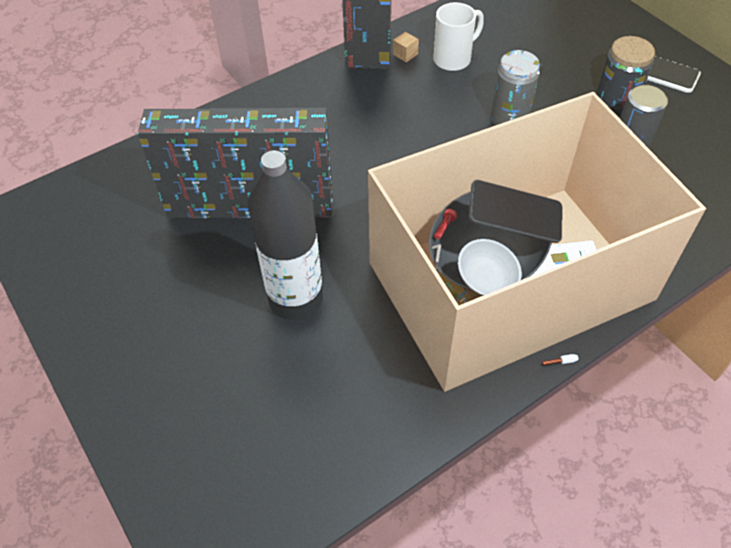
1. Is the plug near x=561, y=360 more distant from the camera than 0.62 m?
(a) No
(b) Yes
(b)
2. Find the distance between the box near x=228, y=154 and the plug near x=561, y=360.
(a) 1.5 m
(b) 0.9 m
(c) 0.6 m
(c)
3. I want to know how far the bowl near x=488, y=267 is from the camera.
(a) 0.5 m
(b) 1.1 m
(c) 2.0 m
(b)
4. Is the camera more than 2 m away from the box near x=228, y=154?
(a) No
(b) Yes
(a)
